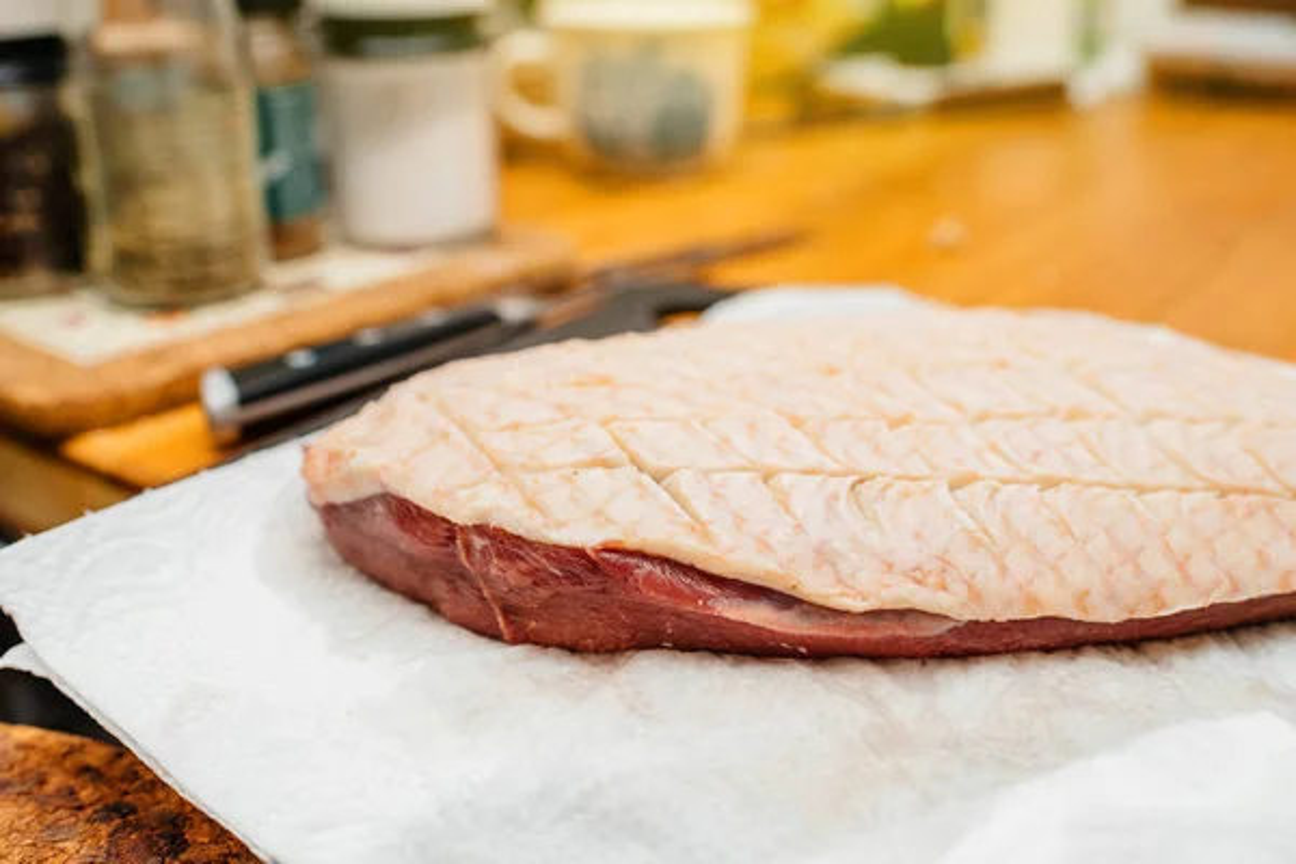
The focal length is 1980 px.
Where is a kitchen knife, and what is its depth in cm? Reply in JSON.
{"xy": [424, 344], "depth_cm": 75.8}
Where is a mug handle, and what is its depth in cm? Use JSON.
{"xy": [515, 100], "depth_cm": 113.3}
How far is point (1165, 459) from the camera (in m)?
0.62
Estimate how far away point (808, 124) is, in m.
1.26
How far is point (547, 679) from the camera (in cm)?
59.9
